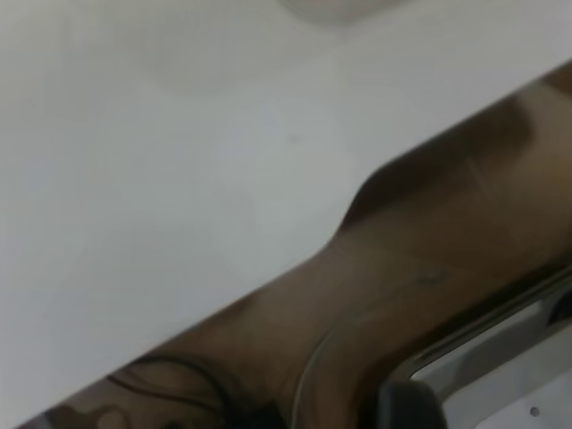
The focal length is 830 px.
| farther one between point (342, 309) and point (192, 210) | point (342, 309) |
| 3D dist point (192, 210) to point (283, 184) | 2.0 in |
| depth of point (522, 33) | 18.3 in |
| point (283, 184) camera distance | 18.0 in |
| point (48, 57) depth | 17.9 in |
